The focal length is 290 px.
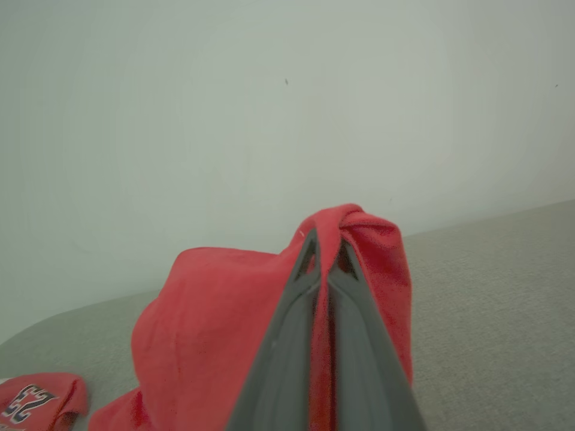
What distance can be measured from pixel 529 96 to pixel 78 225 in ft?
2.736

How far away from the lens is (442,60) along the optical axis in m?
0.455

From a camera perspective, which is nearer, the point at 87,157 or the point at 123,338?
the point at 123,338

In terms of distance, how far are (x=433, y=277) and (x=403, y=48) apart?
0.357 m

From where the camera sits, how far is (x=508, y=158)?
1.782 feet

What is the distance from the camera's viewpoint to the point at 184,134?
1.515 ft

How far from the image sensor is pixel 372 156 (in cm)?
50.9

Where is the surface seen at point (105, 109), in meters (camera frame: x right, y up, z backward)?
(-0.259, 0.153, -0.437)

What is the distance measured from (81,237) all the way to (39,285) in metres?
0.125

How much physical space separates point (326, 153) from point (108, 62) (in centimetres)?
33.8

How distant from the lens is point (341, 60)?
44.0 centimetres

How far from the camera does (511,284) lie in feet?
1.044

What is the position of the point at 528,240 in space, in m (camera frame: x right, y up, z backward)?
(0.357, -0.038, -0.396)

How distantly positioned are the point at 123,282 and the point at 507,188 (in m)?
0.776

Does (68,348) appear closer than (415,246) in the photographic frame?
Yes

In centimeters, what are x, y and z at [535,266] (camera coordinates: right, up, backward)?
(31.5, -6.5, -33.9)

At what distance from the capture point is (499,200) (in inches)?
22.83

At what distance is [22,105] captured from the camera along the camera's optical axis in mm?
425

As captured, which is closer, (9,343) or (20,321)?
(9,343)

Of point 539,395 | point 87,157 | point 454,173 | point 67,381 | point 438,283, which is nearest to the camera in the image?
point 539,395

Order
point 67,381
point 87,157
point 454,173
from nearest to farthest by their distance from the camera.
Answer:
point 67,381 → point 87,157 → point 454,173

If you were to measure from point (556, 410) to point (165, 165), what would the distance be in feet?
1.746

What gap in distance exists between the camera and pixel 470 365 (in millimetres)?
237
